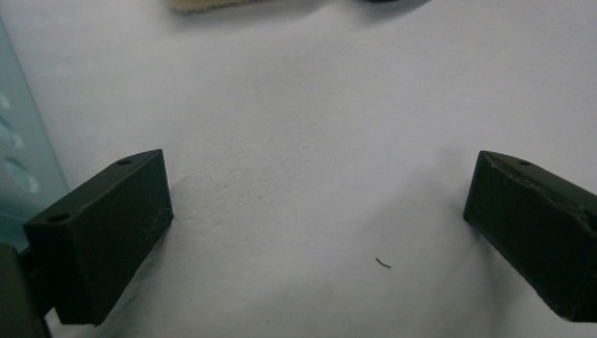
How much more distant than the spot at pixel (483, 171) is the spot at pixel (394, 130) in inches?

~1.3 in.

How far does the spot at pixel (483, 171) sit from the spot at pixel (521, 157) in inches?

~1.7 in.

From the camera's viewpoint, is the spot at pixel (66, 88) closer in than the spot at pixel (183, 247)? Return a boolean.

False

